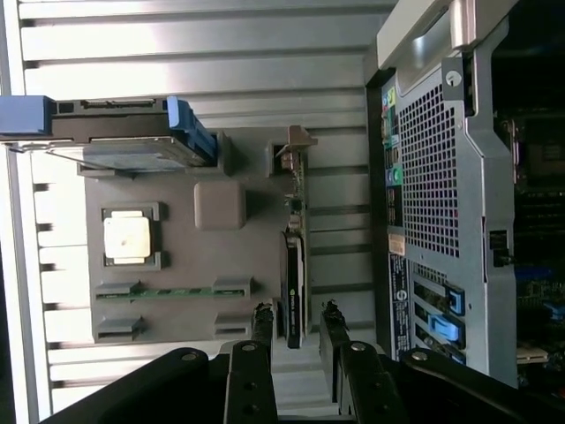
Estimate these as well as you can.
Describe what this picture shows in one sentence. A black two-fingered gripper is positioned around an upright computer card on a grey holder with other computer parts, beside an open metal computer case on a ridged metallic surface.
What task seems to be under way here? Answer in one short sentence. The gripper seems to be picking up or placing a computer card, as part of assembling or disassembling a PC.
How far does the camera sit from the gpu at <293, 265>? Roughly 26.8 cm.
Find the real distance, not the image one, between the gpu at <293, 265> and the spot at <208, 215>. Roughly 9.2 cm.
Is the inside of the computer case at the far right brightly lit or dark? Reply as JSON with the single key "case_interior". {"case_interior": "dark"}
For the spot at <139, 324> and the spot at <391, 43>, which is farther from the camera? The spot at <139, 324>.
